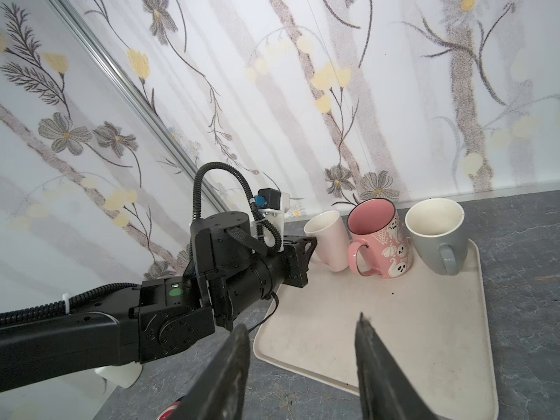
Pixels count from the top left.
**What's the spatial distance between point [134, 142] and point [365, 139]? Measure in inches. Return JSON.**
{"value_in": 27.2}

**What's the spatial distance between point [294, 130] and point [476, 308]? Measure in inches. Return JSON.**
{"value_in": 19.7}

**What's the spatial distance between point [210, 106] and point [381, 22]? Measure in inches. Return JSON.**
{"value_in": 18.7}

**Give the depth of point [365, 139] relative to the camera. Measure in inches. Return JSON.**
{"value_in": 21.1}

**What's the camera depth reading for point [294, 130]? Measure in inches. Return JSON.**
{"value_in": 24.0}

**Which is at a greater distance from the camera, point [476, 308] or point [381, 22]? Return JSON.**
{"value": "point [381, 22]"}

